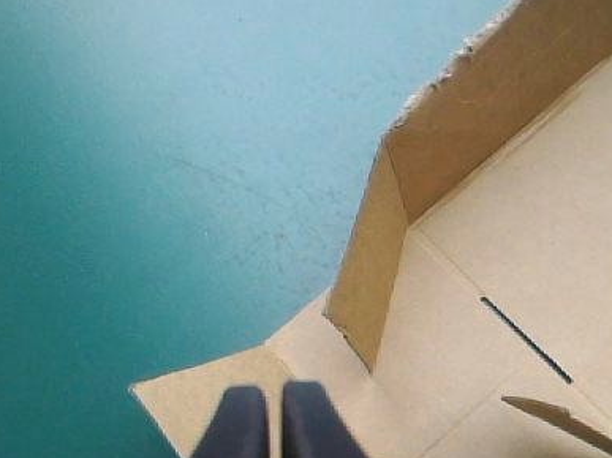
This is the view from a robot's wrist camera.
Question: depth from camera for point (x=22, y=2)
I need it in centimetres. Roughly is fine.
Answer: approximately 57 centimetres

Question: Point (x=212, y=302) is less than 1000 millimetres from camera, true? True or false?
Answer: true

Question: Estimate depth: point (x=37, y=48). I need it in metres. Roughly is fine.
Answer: approximately 0.55 metres

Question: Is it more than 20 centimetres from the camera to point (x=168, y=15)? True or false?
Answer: true

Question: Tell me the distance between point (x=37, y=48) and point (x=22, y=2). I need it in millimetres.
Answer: approximately 47 millimetres

